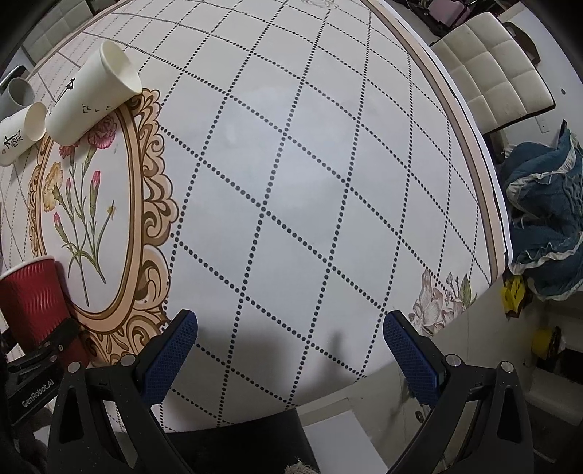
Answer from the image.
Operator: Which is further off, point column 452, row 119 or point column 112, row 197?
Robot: Looks like point column 452, row 119.
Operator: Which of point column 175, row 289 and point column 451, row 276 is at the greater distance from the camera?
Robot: Point column 451, row 276 sits farther back.
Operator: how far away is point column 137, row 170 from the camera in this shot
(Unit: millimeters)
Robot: Roughly 143 millimeters from the viewpoint.
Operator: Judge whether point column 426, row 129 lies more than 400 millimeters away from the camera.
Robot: No.
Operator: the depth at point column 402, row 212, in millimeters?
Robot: Roughly 174 millimeters.
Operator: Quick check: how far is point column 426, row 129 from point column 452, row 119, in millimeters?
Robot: Just about 64 millimeters.
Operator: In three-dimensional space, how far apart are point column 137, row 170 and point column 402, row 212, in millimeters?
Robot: About 224 millimeters apart.
